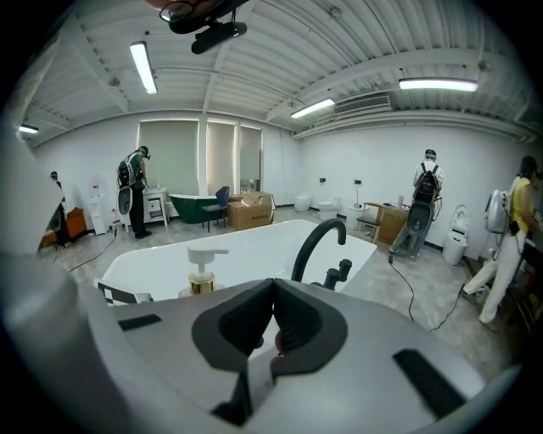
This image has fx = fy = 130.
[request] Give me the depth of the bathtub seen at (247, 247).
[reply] 98.7 centimetres
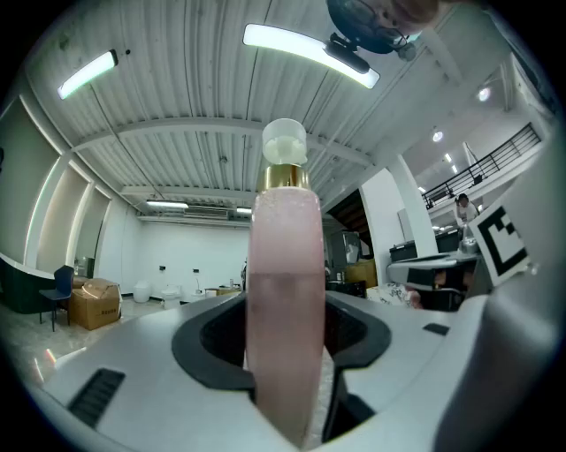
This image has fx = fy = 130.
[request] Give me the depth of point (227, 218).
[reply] 398.2 centimetres
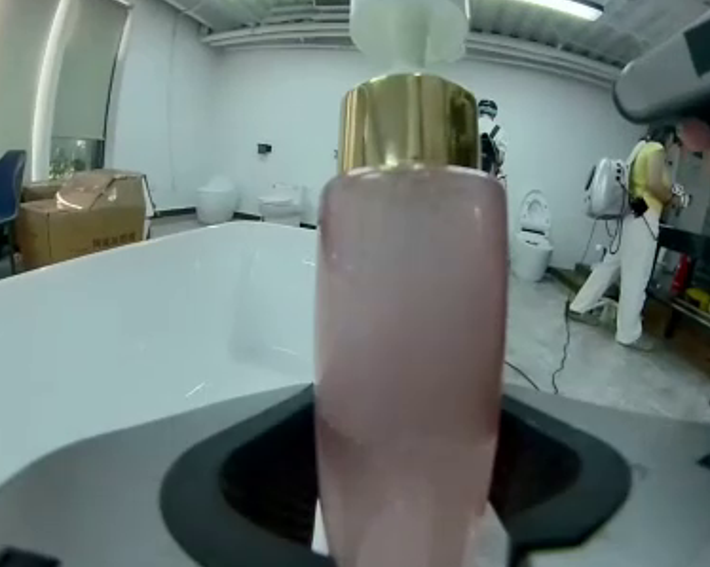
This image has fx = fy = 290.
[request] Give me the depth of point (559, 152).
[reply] 282.7 centimetres
